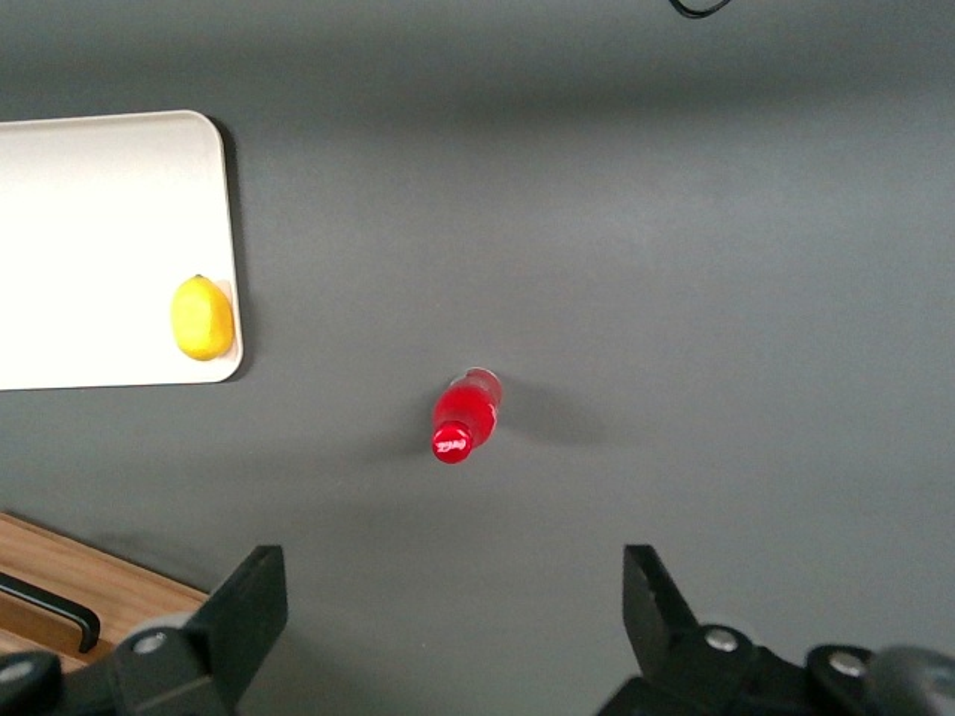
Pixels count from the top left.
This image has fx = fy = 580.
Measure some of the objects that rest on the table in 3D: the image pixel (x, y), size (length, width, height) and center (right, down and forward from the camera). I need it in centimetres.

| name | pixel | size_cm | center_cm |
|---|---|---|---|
| red bottle | [464, 416] | [4.6, 4.0, 19.1] | [-0.4, 3.7, 49.0] |

